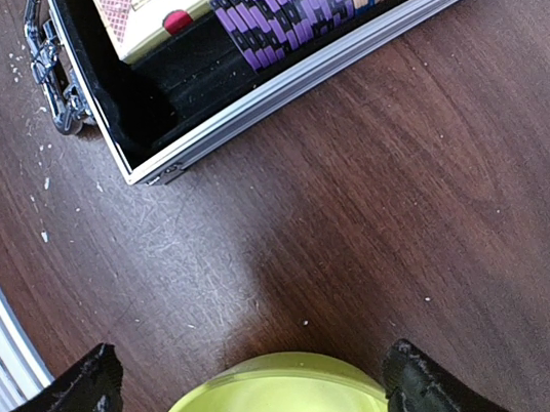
[request] does the gripper need to shift left to line up with the yellow-green bowl at (284, 388)
Yes or no?
[reply] No.
[request] Teleop check: in the wrist view, should I jog up or down to line up with the yellow-green bowl at (284, 388), and how far?
[reply] Down by 2.8 in.
[request] Compute the depth of the yellow-green bowl at (284, 388) in camera coordinates.
[reply] 6.0 in.
